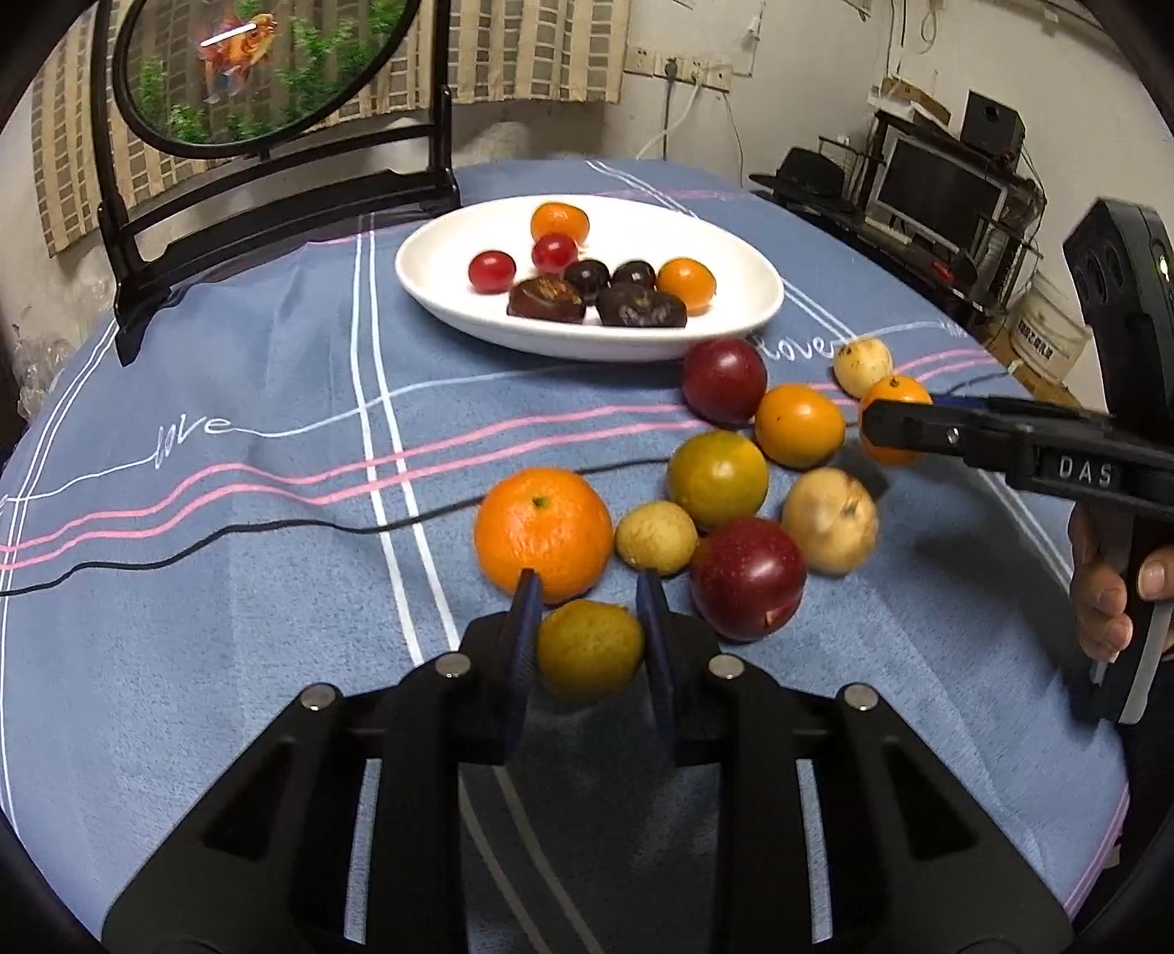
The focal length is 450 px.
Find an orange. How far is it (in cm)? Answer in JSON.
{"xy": [544, 521], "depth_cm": 13.0}
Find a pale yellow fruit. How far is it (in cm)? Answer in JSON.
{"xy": [829, 511], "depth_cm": 14.0}
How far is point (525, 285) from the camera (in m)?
0.23
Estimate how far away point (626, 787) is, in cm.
10.4
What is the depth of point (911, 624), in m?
0.14
